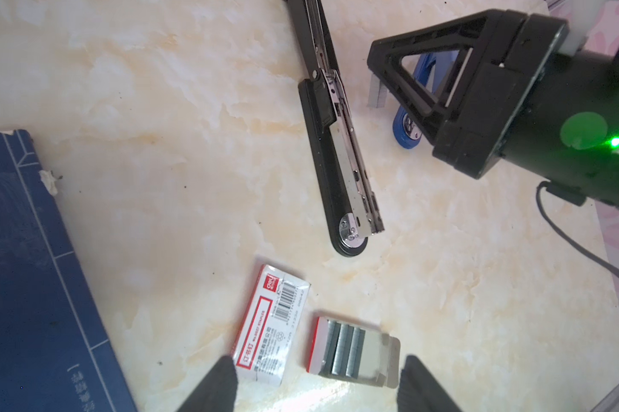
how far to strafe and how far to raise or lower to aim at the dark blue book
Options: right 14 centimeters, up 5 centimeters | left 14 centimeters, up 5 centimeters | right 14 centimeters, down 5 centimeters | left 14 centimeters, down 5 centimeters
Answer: left 14 centimeters, down 5 centimeters
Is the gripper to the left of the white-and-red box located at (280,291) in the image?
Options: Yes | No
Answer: No
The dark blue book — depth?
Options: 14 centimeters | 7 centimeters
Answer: 14 centimeters
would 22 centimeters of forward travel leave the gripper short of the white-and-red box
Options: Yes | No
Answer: No
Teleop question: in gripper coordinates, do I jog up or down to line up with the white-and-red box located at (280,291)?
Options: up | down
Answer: down
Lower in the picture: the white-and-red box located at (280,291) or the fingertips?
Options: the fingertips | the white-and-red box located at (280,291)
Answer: the fingertips
